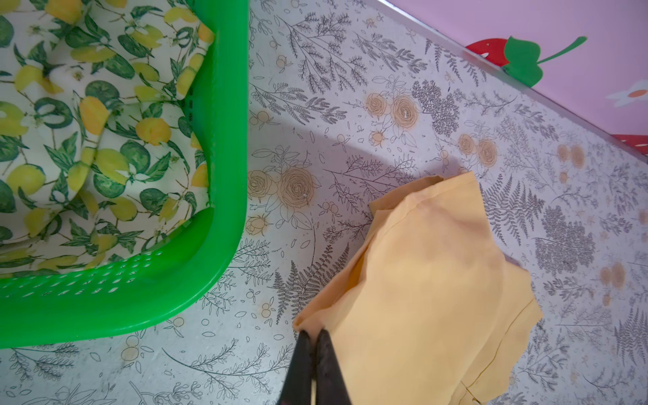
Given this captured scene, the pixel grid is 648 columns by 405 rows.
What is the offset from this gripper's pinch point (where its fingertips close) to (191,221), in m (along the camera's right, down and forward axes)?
(-0.105, -0.041, 0.096)

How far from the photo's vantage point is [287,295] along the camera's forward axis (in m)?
0.231

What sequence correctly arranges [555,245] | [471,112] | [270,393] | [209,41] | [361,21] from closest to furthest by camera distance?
[209,41] < [270,393] < [361,21] < [471,112] < [555,245]

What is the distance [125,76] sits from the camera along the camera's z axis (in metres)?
0.169

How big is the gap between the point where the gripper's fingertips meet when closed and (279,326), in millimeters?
150

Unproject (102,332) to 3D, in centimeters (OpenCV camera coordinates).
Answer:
(-10.6, 5.7, 11.1)

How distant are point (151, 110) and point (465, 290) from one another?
13.06 inches

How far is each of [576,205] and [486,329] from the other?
0.969 ft

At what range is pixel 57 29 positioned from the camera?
154mm

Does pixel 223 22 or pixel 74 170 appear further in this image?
pixel 74 170

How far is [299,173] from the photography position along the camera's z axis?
24.1cm

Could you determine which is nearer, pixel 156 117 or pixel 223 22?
pixel 223 22

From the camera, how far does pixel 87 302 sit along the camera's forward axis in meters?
0.117

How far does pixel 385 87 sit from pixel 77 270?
0.328 m

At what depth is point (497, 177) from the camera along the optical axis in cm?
32.3

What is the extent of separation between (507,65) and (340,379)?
464 millimetres

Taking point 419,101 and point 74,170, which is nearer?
point 74,170

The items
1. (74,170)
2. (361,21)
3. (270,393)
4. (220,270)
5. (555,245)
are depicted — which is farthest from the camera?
(555,245)

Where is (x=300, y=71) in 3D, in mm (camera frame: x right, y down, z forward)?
(-18, -141, 246)

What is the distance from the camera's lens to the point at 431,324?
0.226 m

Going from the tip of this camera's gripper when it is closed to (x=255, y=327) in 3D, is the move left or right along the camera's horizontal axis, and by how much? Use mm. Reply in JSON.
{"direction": "left", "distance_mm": 59}

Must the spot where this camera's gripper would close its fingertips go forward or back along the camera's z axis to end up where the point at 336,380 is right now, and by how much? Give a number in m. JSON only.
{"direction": "back", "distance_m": 0.029}

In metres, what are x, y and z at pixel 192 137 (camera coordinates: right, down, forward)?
(-0.108, -0.059, 0.197)

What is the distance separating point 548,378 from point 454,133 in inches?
14.39

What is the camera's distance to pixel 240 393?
0.215m

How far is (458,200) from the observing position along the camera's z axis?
25.2 cm

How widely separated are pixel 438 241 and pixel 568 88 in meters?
0.391
